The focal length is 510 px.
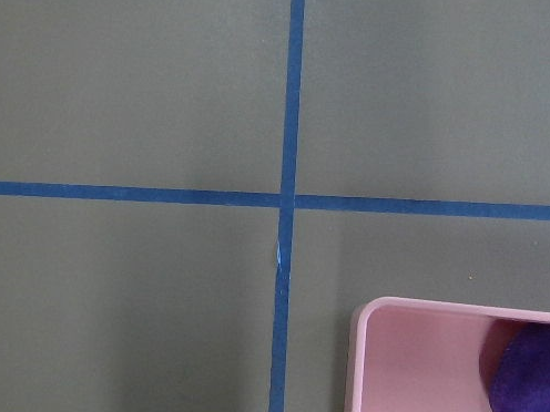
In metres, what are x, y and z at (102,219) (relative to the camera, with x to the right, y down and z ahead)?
(-0.125, 0.010, 0.367)

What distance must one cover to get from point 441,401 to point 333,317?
0.292 feet

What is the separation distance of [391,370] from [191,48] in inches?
10.66

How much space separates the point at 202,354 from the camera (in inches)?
13.93

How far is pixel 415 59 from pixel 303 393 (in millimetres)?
250

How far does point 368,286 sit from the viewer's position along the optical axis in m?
0.36

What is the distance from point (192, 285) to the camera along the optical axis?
360 millimetres

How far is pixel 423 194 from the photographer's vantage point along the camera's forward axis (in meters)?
0.36

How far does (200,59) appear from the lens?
0.38 meters

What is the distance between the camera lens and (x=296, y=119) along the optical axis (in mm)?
373

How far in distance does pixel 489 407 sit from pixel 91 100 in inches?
13.85

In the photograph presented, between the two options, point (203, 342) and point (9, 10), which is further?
point (9, 10)

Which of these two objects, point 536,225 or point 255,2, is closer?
point 536,225

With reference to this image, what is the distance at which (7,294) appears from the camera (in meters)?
0.36

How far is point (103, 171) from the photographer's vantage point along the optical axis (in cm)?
37.1

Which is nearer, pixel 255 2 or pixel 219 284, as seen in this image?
pixel 219 284

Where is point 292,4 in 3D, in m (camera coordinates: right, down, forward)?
(0.013, -0.150, 0.383)

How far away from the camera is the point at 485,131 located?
0.37 meters

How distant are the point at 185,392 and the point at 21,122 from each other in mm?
232

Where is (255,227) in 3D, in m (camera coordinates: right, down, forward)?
(-0.014, 0.015, 0.364)

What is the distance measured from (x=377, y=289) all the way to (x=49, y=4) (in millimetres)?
325
